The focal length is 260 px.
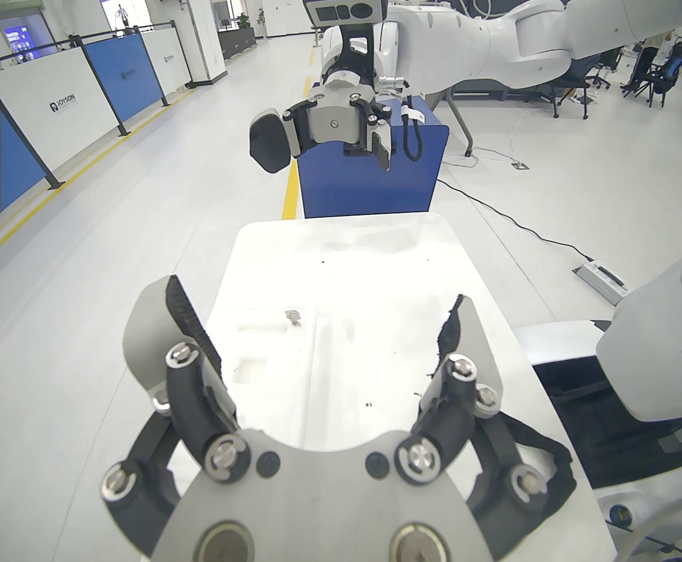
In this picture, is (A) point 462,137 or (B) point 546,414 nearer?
(B) point 546,414

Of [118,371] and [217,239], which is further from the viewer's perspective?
[217,239]

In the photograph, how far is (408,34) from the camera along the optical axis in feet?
1.016

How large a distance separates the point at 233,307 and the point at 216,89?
577.6 centimetres

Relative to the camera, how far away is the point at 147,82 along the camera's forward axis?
3.683m

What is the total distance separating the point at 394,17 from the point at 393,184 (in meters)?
0.464

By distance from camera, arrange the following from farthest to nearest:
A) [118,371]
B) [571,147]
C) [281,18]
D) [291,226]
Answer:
[281,18], [571,147], [118,371], [291,226]

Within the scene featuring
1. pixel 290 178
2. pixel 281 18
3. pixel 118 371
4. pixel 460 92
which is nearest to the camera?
pixel 118 371

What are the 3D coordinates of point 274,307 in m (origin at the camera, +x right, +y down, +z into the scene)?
(-0.101, 0.041, 0.500)

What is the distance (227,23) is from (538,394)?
7.933 m

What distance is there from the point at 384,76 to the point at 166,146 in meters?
3.474

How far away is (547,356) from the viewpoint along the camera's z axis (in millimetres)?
681

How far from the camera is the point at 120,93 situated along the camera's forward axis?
3.215 metres

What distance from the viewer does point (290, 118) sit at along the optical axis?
249mm

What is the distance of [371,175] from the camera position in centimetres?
73.0

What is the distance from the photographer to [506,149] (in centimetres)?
244.6

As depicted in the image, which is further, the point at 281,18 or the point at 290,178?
the point at 281,18

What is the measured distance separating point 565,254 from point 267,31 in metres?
7.587

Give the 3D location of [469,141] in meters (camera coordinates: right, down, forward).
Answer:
(1.336, -1.345, 2.299)

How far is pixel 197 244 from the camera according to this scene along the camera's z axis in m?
1.671

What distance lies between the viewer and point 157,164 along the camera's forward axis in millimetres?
2550

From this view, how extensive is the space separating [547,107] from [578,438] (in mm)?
4677

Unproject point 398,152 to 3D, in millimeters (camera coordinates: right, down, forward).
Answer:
(195, -362, 680)
